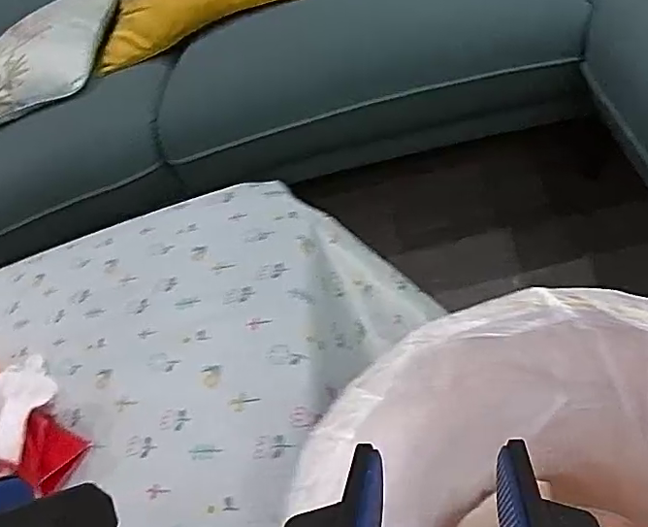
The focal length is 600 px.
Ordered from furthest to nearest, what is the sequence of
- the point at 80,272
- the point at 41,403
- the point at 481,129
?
the point at 481,129, the point at 80,272, the point at 41,403

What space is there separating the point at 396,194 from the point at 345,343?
77.2 cm

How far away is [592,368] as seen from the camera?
0.336 m

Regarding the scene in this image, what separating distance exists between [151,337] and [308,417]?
0.513 feet

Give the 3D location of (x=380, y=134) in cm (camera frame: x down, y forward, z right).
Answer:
(-20.1, 92.1, 8.4)

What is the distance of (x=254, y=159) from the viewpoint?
0.936 m

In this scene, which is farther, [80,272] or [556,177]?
[556,177]

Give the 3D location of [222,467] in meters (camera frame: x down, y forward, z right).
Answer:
(0.118, 0.339, -0.063)

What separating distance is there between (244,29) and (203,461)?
805mm

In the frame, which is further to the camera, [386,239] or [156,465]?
[386,239]

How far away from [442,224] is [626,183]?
14.18 inches

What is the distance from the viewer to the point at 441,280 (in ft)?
3.282

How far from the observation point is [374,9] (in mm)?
892

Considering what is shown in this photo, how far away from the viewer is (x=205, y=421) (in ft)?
1.207

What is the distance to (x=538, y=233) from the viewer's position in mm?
1007

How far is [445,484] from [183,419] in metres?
0.183

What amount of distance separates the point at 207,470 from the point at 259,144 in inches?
25.53

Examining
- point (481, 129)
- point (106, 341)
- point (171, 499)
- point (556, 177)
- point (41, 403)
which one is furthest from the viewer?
point (556, 177)

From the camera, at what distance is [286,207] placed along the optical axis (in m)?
0.511

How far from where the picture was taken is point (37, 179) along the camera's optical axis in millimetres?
952

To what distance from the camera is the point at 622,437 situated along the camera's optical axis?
354 mm

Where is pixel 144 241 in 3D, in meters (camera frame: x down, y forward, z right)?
(-0.022, 0.540, -0.167)
